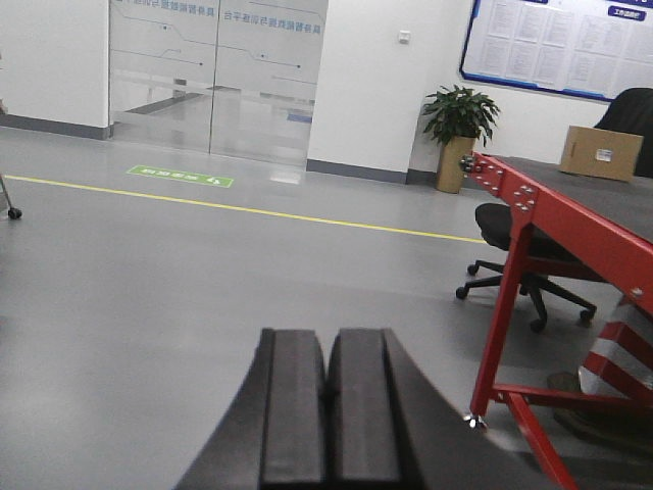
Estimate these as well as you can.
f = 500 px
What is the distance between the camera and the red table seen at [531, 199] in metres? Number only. 1.33
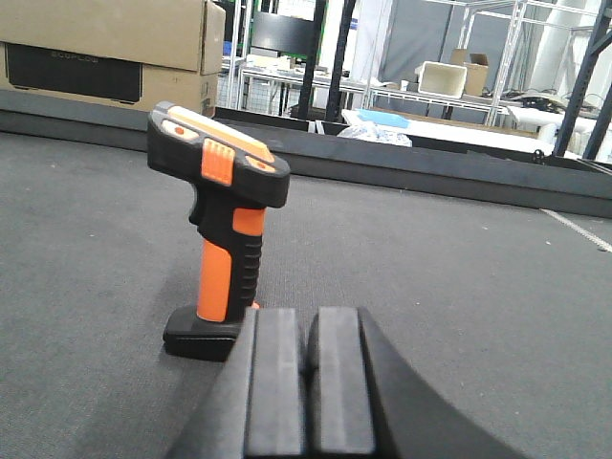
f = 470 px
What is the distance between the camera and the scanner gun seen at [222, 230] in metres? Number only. 0.35
